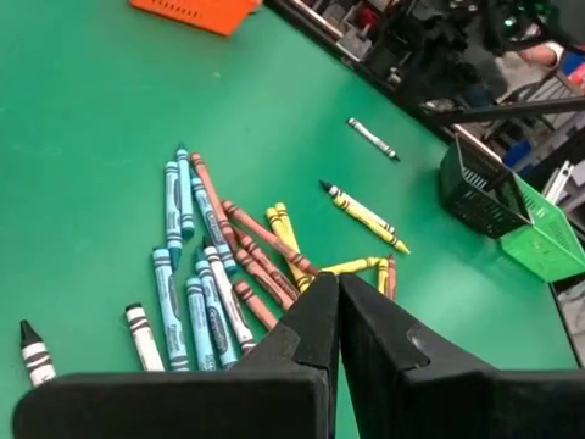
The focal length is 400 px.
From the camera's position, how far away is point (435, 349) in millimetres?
64

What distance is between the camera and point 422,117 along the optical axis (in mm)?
700

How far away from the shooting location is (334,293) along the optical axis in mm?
91

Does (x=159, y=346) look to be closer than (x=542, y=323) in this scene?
Yes

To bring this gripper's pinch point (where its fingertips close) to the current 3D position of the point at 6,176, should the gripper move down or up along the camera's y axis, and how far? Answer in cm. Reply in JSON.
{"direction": "up", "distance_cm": 4.3}

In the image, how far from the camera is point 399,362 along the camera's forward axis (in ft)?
0.198

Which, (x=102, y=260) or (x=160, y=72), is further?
(x=160, y=72)

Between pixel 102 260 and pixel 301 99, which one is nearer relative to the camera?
pixel 102 260

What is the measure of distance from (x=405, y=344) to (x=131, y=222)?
21.3cm

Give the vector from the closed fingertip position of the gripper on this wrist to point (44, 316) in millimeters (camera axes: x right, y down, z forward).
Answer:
(-127, 25, 73)

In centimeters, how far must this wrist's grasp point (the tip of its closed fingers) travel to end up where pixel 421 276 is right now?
29.6

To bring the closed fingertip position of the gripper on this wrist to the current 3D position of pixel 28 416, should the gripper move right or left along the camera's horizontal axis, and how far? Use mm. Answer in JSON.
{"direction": "left", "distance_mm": 37}

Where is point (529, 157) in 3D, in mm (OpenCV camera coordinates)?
(1889, -490, 3078)

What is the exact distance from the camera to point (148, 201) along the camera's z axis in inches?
10.24

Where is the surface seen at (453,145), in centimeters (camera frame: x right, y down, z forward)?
(23.2, -10.6, 56.1)

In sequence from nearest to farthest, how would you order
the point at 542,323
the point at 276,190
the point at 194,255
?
the point at 194,255
the point at 276,190
the point at 542,323

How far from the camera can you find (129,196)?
0.834 ft

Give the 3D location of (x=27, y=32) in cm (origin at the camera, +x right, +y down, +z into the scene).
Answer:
(-20.1, -14.2, 30.1)

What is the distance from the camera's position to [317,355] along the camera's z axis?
0.063 m

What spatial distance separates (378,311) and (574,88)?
361.1 cm

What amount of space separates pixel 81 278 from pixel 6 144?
97mm

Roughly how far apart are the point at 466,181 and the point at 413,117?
0.897 feet

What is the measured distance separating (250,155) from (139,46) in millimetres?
150

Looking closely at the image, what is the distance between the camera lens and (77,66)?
1.012 feet

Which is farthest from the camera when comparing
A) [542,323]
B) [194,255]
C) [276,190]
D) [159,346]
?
[542,323]

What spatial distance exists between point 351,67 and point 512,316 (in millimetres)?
471

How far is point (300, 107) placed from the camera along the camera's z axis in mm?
481
